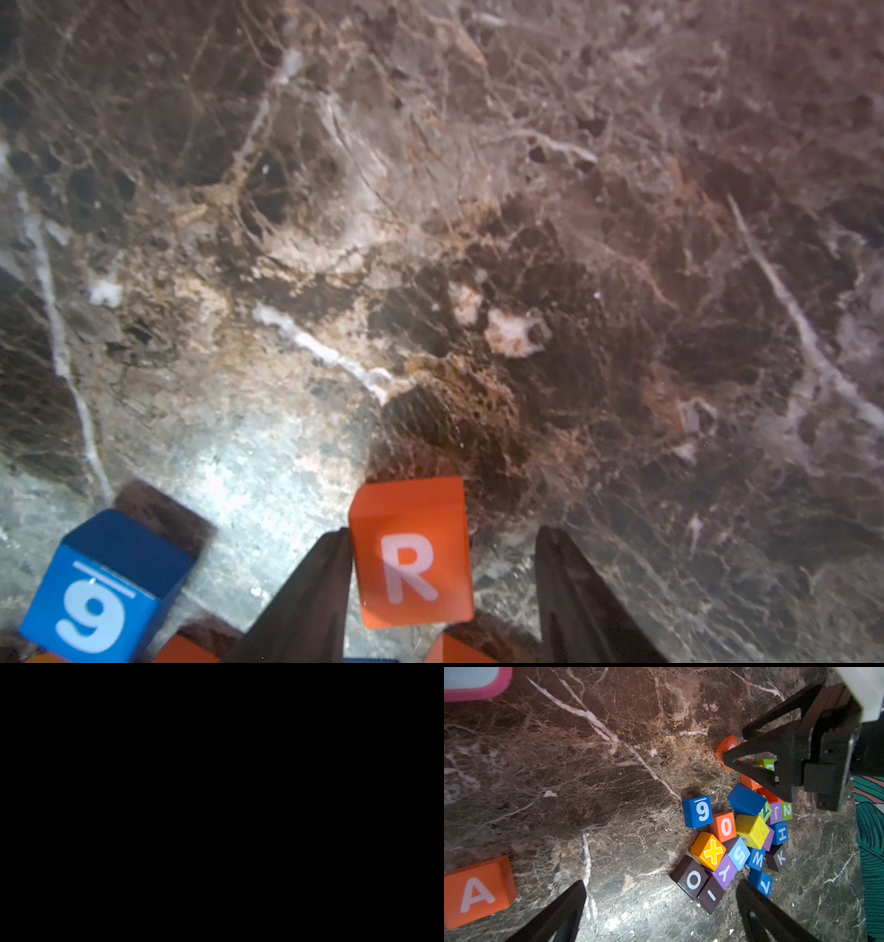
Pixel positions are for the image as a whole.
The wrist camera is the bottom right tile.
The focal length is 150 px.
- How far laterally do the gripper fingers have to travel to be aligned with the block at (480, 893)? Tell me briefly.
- Roughly 4.5 in left.
